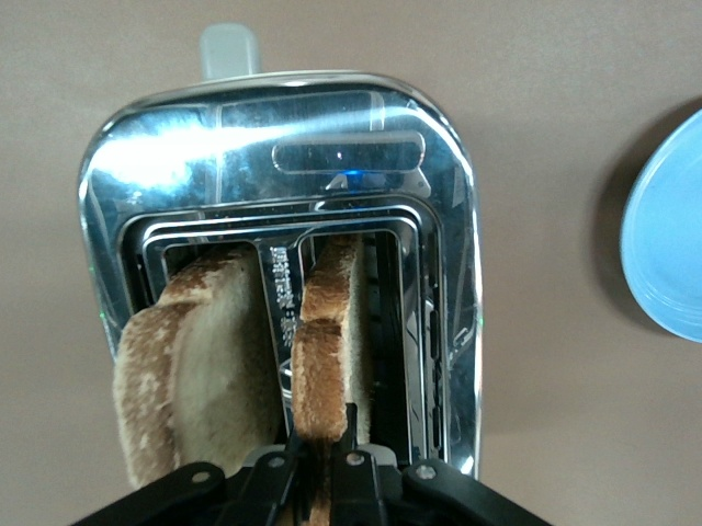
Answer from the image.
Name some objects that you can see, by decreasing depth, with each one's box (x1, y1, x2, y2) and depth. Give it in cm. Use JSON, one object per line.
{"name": "blue plate", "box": [621, 111, 702, 343], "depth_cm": 32.8}
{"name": "silver toaster", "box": [79, 72, 483, 477], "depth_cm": 14.6}

